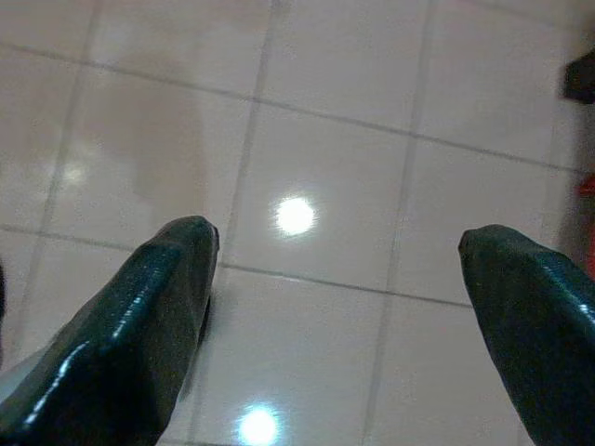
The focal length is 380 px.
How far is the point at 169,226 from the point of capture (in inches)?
3.42

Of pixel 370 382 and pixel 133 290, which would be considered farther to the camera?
pixel 370 382

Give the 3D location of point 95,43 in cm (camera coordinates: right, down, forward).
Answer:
(-34.4, -29.2, 63.6)

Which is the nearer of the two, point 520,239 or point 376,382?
point 520,239

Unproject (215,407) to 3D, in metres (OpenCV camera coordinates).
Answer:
(-0.136, 0.315, 0.614)

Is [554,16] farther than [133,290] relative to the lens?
Yes

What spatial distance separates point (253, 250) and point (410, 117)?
0.396m

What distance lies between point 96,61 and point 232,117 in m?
0.244

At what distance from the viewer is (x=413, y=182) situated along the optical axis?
71.5 centimetres

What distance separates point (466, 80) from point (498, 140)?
0.142 m

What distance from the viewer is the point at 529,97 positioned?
0.801 meters

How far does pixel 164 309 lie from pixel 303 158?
61.9 cm

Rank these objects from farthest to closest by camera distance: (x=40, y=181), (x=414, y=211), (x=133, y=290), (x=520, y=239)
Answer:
(x=414, y=211) → (x=40, y=181) → (x=520, y=239) → (x=133, y=290)

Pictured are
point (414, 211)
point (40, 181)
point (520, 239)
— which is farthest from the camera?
point (414, 211)

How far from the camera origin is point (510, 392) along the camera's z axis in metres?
0.078

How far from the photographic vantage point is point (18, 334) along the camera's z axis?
0.575 m

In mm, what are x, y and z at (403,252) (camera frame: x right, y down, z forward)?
(194, 67, 694)

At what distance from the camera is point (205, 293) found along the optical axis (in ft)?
0.309

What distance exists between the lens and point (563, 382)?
6.2 centimetres

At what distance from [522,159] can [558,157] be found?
86 mm

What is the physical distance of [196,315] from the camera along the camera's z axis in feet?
0.282

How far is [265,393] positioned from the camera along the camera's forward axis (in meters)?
0.630

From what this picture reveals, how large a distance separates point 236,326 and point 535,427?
0.599m
